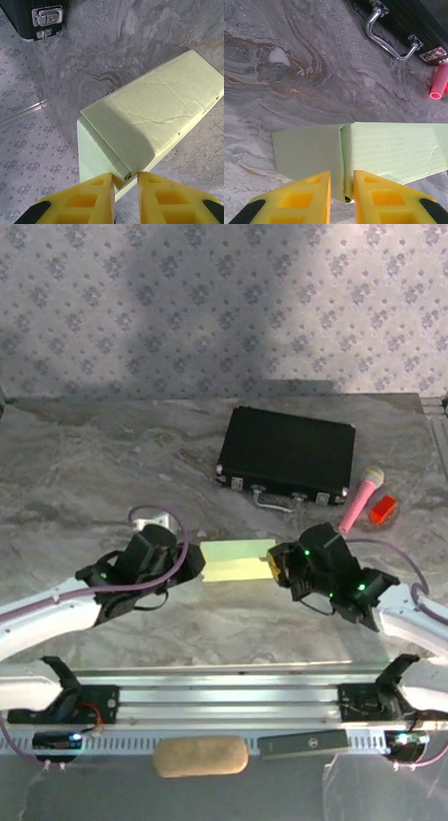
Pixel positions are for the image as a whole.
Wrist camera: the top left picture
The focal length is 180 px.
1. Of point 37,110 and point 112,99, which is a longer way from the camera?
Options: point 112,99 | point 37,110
point 37,110
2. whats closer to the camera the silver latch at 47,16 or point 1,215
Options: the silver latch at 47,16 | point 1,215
the silver latch at 47,16
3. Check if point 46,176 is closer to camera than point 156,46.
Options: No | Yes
No
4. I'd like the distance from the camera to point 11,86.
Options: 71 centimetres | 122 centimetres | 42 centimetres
71 centimetres
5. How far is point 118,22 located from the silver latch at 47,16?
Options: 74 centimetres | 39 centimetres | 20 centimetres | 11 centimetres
11 centimetres
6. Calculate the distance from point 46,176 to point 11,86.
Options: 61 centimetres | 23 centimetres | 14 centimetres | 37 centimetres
37 centimetres
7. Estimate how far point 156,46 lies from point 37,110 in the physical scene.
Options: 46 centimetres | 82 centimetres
82 centimetres
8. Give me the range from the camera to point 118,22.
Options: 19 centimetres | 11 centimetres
19 centimetres
